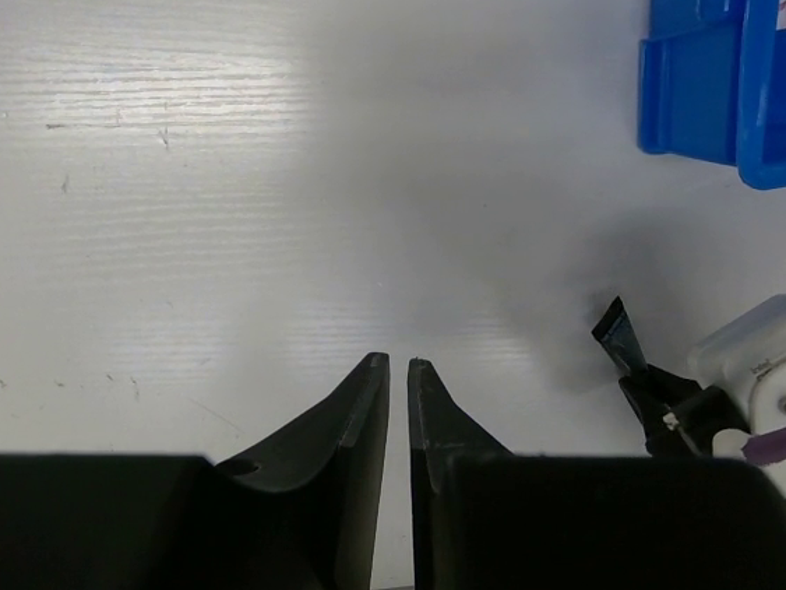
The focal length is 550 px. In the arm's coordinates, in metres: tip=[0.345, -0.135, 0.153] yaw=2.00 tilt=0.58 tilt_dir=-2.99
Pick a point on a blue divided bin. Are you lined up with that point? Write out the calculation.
Blue divided bin: pixel (754, 97)
Spot straight below the gripper: (359, 250)
Gap right in the picture: about 0.138 m
Gap up in the picture: about 0.072 m
Picture right, in the arm's axes = (cos(yaw), sin(yaw)) = (cos(2.00), sin(2.00)) = (-0.416, 0.909)
Picture up, in the arm's axes = (-sin(yaw), cos(yaw)) = (-0.909, -0.416)
Move = gap right * picture right + gap up * picture up = 0.138 * (-0.416, 0.909) + 0.072 * (-0.909, -0.416) = (-0.123, 0.095) m
Goal = tip + move = (0.345, -0.135) + (-0.123, 0.095) = (0.222, -0.040) m
Length of the move = sqrt((-0.123)^2 + 0.095^2) = 0.155 m
Lined up (within 0.02 m)? 0.155 >= 0.02, so no
